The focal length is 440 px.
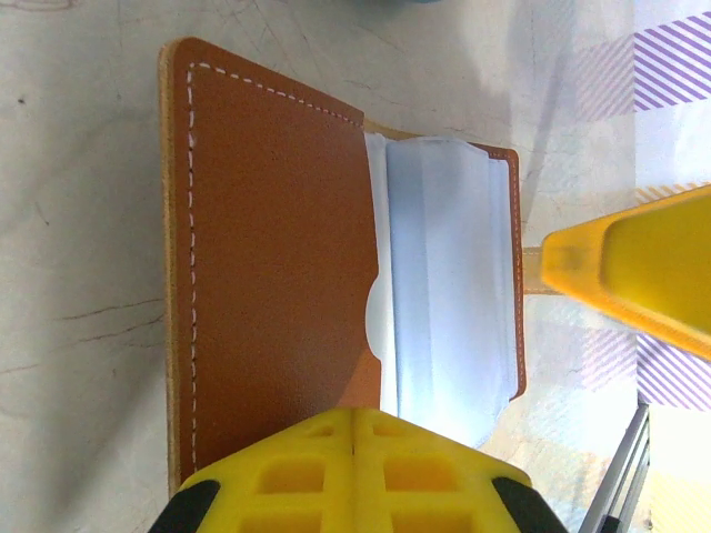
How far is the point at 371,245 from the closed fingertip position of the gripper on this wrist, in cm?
4.6

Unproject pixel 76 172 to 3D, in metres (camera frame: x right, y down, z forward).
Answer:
(-0.045, -0.016, 0.071)

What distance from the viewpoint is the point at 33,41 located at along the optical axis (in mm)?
67

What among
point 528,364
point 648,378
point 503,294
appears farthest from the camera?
point 648,378

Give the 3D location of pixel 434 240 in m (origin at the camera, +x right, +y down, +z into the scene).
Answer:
(0.025, -0.008, 0.129)

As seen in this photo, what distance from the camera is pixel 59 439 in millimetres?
70

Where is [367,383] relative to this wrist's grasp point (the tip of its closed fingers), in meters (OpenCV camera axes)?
(0.004, -0.006, 0.018)

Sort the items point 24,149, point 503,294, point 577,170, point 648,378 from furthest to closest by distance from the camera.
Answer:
1. point 648,378
2. point 577,170
3. point 503,294
4. point 24,149

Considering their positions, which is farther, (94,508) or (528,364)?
(528,364)

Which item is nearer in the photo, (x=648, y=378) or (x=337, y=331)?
(x=337, y=331)

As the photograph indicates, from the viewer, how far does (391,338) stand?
0.406 feet

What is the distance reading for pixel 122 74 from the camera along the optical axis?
0.251 feet

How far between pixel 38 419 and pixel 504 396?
143 millimetres

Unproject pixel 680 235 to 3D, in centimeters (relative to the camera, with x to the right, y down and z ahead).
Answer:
(5.7, -0.6, 7.4)

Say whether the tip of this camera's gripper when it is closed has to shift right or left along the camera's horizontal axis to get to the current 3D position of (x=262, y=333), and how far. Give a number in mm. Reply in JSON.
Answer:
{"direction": "left", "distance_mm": 17}

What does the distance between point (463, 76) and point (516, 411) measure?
0.517 feet

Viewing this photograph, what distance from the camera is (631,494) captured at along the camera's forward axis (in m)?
0.45

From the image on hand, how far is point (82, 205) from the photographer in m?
0.07

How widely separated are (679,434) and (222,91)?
0.66m

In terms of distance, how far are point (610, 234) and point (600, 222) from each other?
0.06 meters

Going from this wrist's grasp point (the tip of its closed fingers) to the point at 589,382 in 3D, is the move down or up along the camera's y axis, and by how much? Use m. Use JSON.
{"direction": "down", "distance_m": 0.050}

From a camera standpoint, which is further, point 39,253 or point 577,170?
point 577,170

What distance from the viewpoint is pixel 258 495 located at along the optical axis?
2.37 inches

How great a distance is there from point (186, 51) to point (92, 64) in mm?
19

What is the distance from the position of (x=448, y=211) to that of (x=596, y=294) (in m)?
0.05

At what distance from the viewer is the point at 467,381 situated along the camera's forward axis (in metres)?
0.14

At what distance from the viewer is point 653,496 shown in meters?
0.55
